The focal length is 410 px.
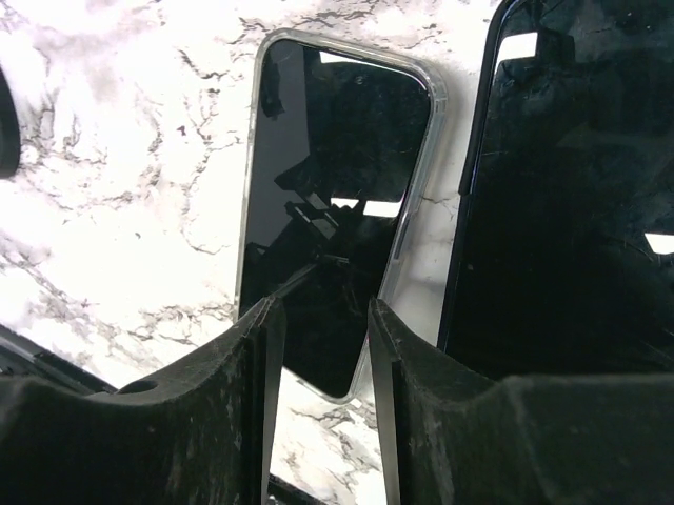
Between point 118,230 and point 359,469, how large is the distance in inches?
8.11

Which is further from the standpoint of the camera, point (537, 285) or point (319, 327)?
point (319, 327)

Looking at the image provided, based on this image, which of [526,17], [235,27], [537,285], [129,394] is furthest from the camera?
[235,27]

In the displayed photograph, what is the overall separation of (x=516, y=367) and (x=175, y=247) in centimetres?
18.9

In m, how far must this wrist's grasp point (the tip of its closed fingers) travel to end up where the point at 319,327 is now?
0.037

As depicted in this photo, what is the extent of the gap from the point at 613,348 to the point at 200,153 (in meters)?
0.188

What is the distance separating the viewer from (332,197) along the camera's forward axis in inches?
6.18

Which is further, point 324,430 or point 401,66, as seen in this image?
point 324,430

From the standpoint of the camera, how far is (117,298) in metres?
0.294

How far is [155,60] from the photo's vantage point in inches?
7.80

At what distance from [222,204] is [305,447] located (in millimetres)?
144

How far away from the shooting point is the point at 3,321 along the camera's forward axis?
17.55 inches

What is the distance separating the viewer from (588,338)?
0.410ft

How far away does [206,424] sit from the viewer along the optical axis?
0.213 ft

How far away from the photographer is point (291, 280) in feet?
0.601

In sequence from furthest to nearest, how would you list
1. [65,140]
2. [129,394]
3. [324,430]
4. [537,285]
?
[65,140] → [324,430] → [537,285] → [129,394]

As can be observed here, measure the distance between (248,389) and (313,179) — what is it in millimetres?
90

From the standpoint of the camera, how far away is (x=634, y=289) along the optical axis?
0.114m

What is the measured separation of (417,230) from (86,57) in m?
0.208

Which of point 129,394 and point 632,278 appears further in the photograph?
point 632,278

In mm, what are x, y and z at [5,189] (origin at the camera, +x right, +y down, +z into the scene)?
(-274, -54, 334)

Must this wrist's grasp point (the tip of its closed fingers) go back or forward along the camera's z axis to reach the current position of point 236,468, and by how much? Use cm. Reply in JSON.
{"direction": "back", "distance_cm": 6.7}

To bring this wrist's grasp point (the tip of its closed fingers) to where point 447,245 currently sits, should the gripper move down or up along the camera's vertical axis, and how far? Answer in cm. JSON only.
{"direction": "up", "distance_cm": 2.3}

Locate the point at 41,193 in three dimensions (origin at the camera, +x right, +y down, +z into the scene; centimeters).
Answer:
(-22.2, -4.7, 30.3)

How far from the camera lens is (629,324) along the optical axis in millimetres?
118

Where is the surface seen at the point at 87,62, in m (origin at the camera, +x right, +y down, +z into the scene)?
(-0.140, -0.107, 0.226)

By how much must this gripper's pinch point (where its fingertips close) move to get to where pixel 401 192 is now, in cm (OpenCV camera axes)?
(2.7, -4.1, -0.7)
